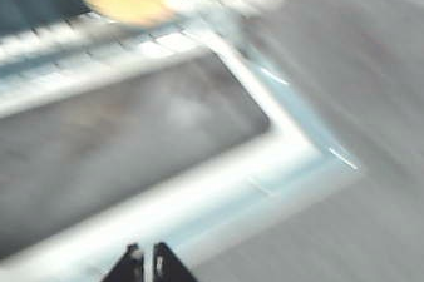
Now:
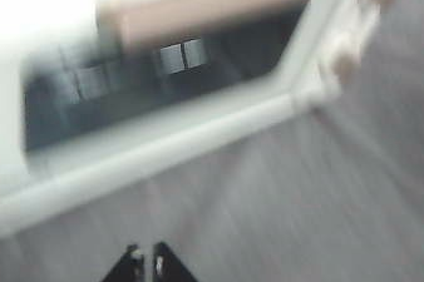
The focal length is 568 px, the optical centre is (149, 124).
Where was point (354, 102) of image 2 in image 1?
[283, 16]
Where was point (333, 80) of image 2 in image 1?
out of view
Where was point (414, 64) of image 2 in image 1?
out of view
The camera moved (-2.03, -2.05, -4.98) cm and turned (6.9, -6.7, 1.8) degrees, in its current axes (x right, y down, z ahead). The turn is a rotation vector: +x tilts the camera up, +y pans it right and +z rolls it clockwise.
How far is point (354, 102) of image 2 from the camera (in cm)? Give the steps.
In image 1: (283, 16)
Lens distortion: small
With the camera's turn undone = (283, 16) rotated by (-6.9, 6.7, -1.8) degrees = (350, 78)
Parallax in y = 78 - 102 = -24 px
Pixels from centre = 78 - 124 = -46 px
Depth = (focal length * move down - pixels from centre * move ahead) / parallax = (568 * (-2.05) - (-46) * (-4.98)) / (-24) = (-1164.4 - 229.08) / (-24) = -1393.48 / (-24) = 58.1 cm
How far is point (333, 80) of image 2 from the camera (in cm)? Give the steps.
In image 1: out of view, so can't triangulate
Depth: about 51.9 cm
